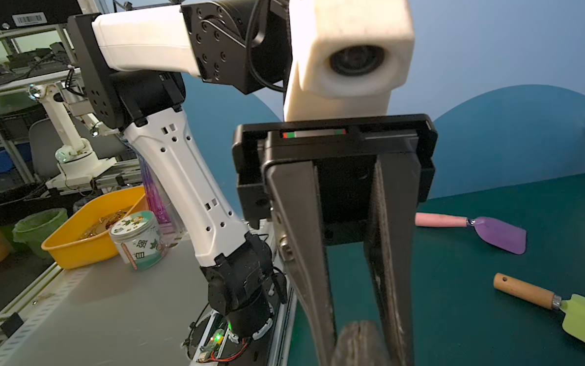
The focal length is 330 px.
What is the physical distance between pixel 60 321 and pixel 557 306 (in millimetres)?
834

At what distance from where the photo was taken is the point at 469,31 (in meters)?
0.592

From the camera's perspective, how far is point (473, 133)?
0.680 meters

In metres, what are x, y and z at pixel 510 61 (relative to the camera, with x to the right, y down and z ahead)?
(0.458, -0.238, 0.602)

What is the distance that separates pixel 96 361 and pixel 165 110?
40.6 centimetres

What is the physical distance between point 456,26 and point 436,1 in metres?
0.063

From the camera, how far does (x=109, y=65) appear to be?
39.3 cm

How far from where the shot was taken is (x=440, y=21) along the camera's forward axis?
594mm

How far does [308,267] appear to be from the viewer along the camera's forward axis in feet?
0.444

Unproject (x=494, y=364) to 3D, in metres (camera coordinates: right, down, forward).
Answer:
(0.253, 0.211, 0.393)

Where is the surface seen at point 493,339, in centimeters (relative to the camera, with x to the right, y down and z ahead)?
(27.0, 19.5, 41.7)

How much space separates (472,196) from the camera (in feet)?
2.220

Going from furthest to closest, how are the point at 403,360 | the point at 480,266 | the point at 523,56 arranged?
the point at 523,56 → the point at 480,266 → the point at 403,360

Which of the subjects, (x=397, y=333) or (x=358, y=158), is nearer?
(x=397, y=333)

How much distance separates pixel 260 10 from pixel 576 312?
506 millimetres

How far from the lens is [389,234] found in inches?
5.50

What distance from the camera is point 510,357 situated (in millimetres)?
392

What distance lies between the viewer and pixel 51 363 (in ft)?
2.099

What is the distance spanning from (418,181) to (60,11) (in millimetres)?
920

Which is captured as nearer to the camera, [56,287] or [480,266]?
[480,266]

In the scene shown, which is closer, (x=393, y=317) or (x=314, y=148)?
(x=393, y=317)

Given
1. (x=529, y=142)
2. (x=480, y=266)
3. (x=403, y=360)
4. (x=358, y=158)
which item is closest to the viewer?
(x=403, y=360)

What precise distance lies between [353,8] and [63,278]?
36.87 inches
